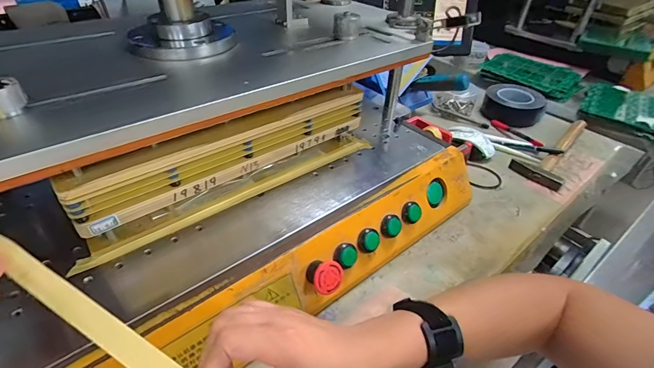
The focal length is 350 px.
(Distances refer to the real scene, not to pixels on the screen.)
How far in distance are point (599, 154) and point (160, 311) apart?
0.848 meters

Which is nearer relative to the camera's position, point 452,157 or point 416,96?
point 452,157

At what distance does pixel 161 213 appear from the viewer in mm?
431

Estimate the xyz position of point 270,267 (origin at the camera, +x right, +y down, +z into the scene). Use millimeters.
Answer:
(-63, 92, 387)

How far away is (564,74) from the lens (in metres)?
0.995

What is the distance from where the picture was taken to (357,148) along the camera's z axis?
56.8 cm

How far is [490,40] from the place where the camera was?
1391 mm

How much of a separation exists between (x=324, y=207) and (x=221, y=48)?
0.841ft

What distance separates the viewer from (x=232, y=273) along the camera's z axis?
376 millimetres

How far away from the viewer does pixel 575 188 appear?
0.631m

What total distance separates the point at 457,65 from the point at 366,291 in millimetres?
868

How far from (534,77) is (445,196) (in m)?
0.639

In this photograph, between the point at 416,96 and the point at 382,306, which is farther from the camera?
the point at 416,96

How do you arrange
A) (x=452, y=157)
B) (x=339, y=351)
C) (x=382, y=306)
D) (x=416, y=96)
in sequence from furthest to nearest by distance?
(x=416, y=96) → (x=452, y=157) → (x=382, y=306) → (x=339, y=351)

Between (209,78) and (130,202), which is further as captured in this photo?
(209,78)

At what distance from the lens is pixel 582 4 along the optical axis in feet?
3.546

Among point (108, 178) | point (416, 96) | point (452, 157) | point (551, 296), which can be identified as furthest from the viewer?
point (416, 96)

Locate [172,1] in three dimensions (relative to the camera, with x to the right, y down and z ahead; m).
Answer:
(-0.191, -0.225, 0.432)

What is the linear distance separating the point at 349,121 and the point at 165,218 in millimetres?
292

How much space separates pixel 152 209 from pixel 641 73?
1.234 metres

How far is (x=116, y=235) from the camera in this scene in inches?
15.58

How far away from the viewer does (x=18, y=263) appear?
27.1 cm

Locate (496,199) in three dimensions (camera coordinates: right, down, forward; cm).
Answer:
(29.9, 2.7, 61.4)
